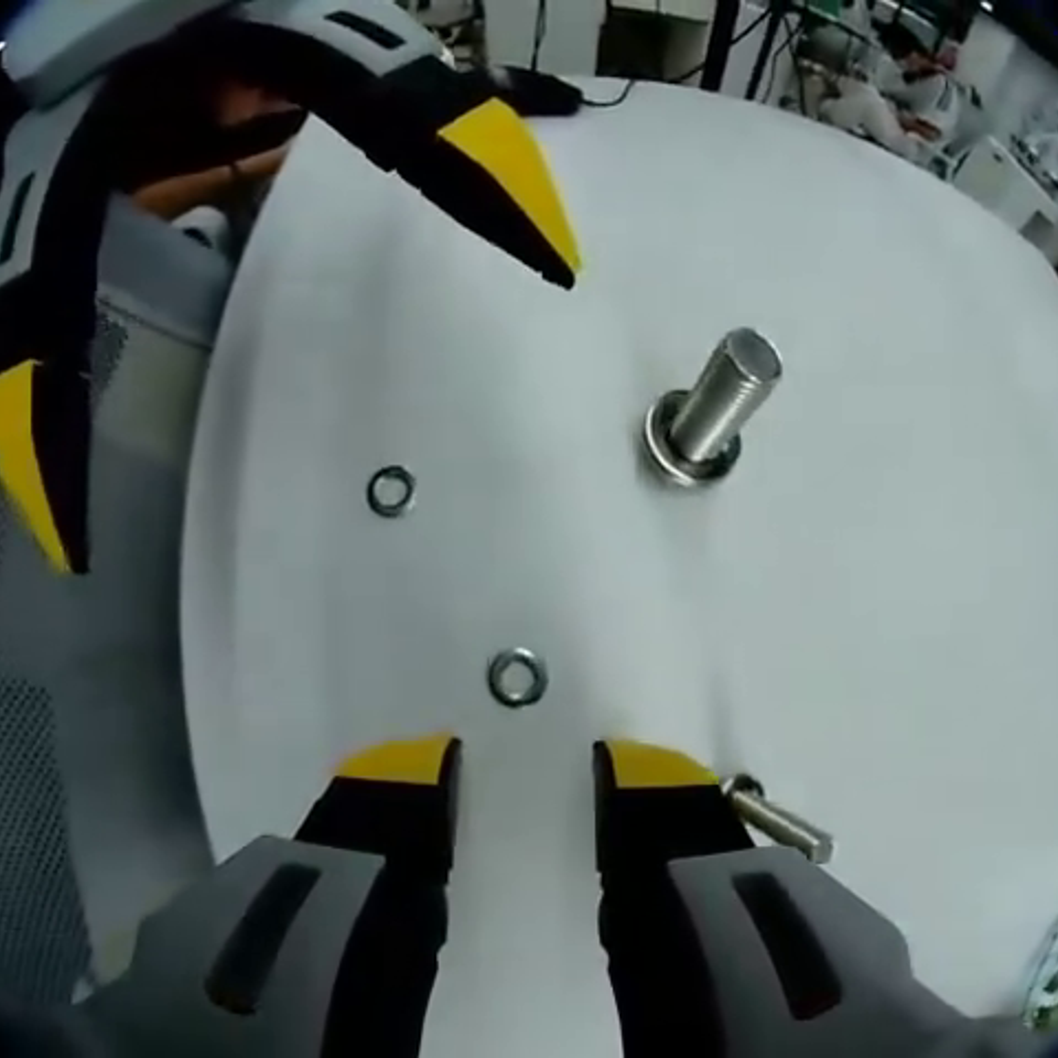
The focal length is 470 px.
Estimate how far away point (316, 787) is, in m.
0.141
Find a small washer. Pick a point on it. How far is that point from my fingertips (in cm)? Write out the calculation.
Where the fingertips would meet: pixel (520, 752), depth ≈ 12.5 cm
Small washer: pixel (512, 660), depth ≈ 15.0 cm
Ahead = object depth - fingertip depth = 15.0 - 12.5 = 2.5 cm
Right of the fingertips ≈ -0.2 cm
Down from the fingertips ≈ -2.2 cm
Total distance = √(ahead² + right² + down²) = √(2.5² + (-0.2)² + (-2.2)²) = 3.3 cm
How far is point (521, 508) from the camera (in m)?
0.163
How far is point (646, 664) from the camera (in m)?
0.148
